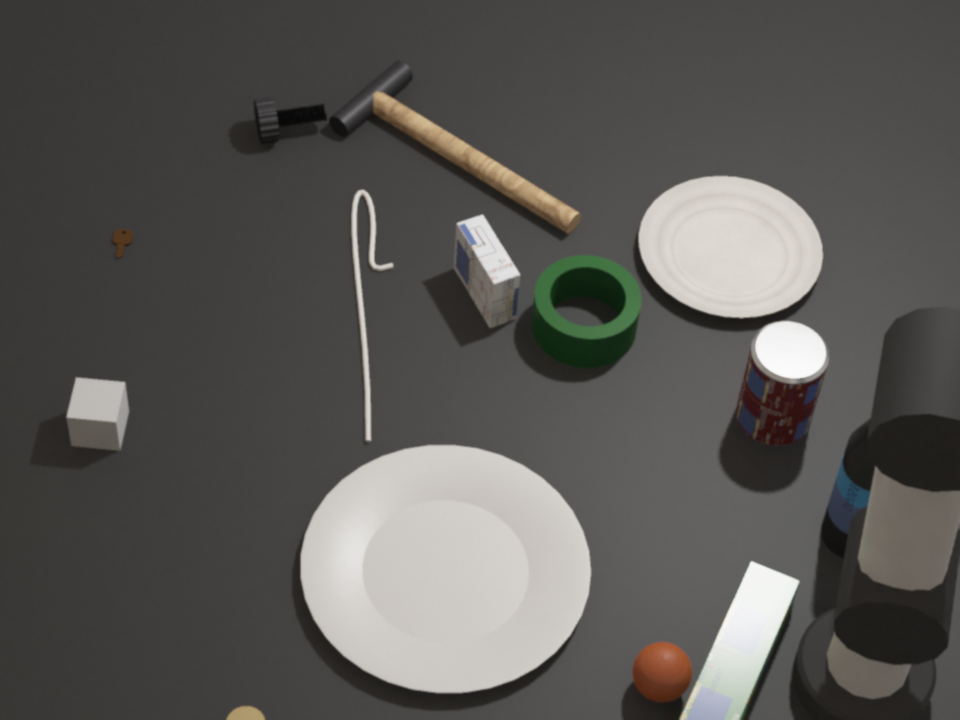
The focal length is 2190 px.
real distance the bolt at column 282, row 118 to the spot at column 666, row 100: 0.42 metres.
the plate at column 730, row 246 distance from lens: 2.28 metres.
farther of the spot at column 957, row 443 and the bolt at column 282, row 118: The bolt at column 282, row 118.
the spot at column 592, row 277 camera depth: 2.21 metres.
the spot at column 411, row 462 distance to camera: 2.09 metres.
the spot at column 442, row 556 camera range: 2.04 metres.
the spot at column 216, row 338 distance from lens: 2.18 metres.
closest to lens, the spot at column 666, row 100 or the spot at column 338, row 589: The spot at column 338, row 589.
